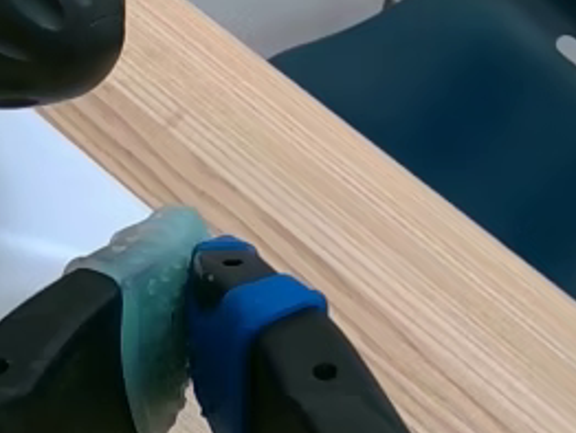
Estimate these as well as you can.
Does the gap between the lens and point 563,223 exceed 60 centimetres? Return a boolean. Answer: true
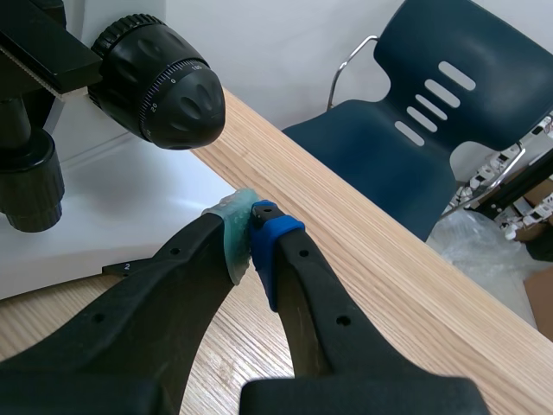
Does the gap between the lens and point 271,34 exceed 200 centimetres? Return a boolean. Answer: false
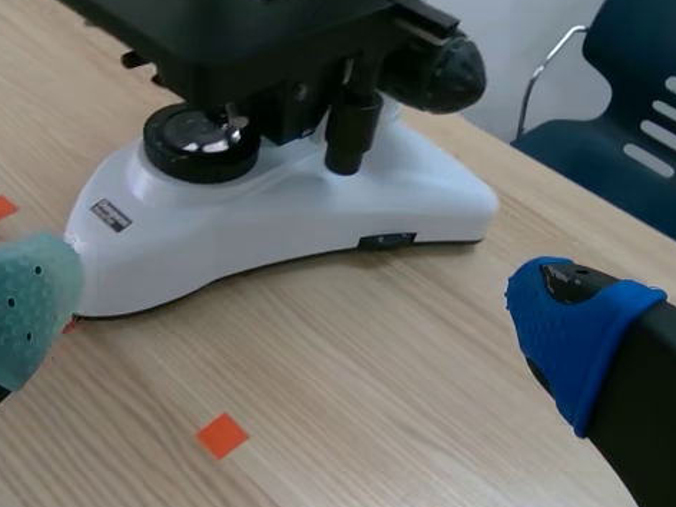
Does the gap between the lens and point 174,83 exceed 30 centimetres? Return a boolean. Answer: false
